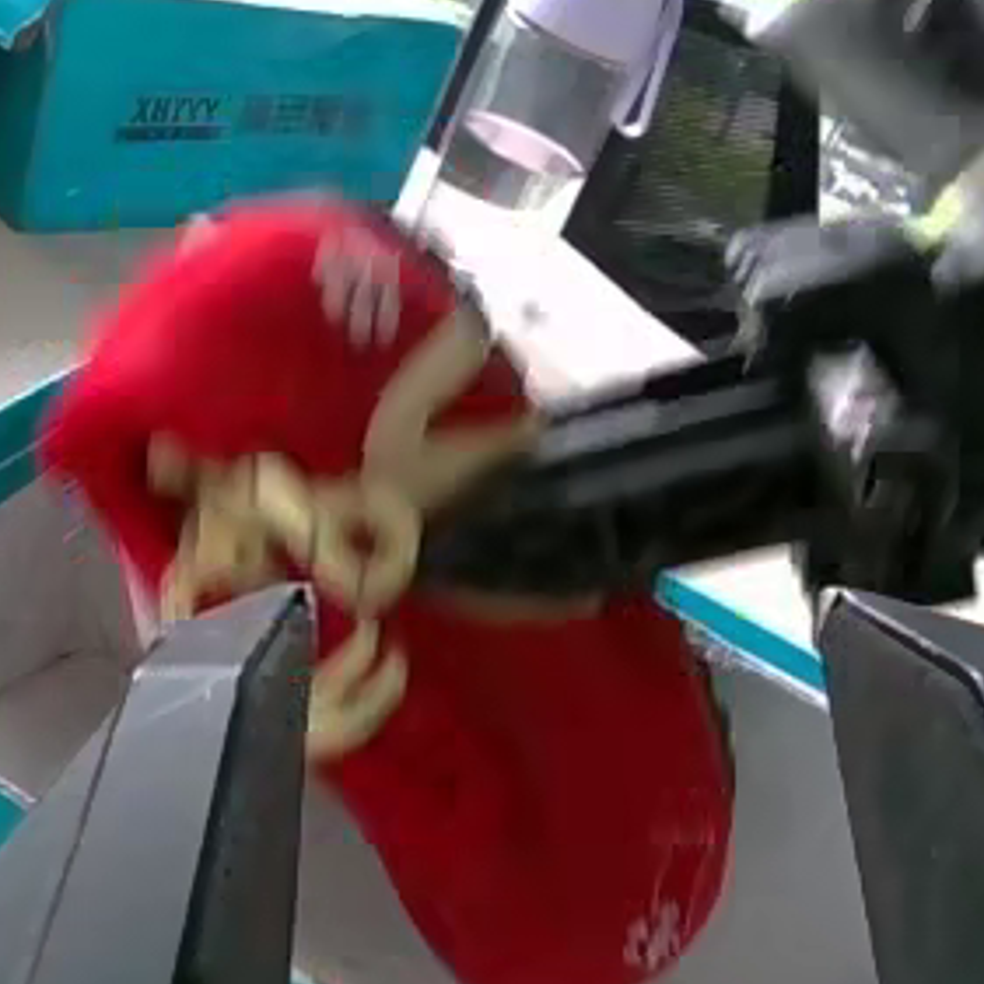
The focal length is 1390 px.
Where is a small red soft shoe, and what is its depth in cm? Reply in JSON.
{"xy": [295, 386], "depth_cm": 18.8}
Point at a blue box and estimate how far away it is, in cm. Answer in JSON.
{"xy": [194, 47], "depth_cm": 47.0}
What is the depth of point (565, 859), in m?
0.214
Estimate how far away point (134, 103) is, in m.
0.466
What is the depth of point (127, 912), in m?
0.065
